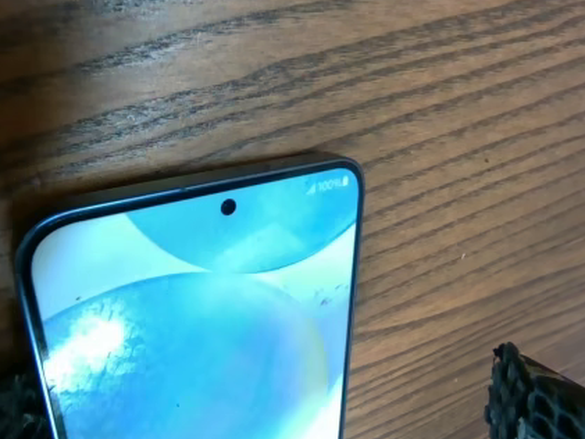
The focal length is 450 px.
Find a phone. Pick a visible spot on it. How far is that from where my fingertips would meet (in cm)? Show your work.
Where the fingertips would meet: at (276, 373), depth: about 9.5 cm
Phone: at (188, 270), depth: about 9.4 cm
Forward = object depth - fingertip depth = 9.4 - 9.5 = -0.1 cm
Right of the fingertips: about -1.8 cm
Down from the fingertips: about -2.2 cm
Total distance = sqrt(forward^2 + right^2 + down^2) = sqrt((-0.1)^2 + (-1.8)^2 + (-2.2)^2) = 2.8 cm
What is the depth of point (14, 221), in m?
0.084
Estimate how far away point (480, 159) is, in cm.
13.9
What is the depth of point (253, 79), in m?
0.097
